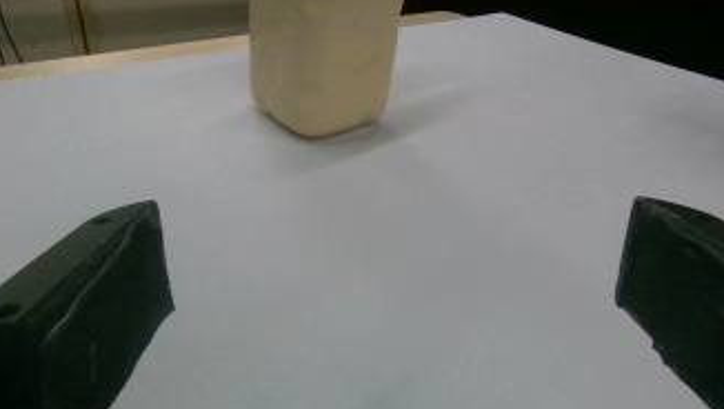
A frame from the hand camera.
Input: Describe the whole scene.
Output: Two dark gripper fingers reach in from the left and right edges over a plain white surface. A cream-coloured object with rounded corners stands further back, its top cut off by the edge of the picture. Behind the surface there is a beige background on the left and a very dark area on the right.
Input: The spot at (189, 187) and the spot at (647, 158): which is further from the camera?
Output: spot at (647, 158)
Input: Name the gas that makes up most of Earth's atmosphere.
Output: Nitrogen makes up most of Earth's atmosphere.
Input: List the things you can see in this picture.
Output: A cream-coloured object with rounded corners, a white surface and two dark gripper fingers are in view.
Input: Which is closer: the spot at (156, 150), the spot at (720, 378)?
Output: spot at (720, 378)
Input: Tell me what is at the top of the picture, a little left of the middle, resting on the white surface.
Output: It is a smooth, cream-coloured object with rounded corners, possibly a container, and only its lower part is visible.
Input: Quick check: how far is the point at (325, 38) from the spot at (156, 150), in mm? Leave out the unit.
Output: 126
